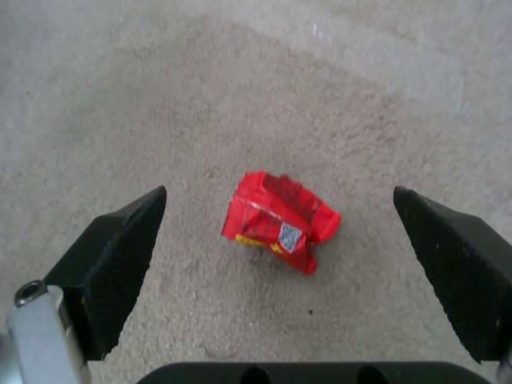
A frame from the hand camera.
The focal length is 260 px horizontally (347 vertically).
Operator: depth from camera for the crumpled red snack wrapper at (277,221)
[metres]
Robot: 0.171 metres
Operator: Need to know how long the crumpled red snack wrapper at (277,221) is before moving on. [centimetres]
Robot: 7.1 centimetres
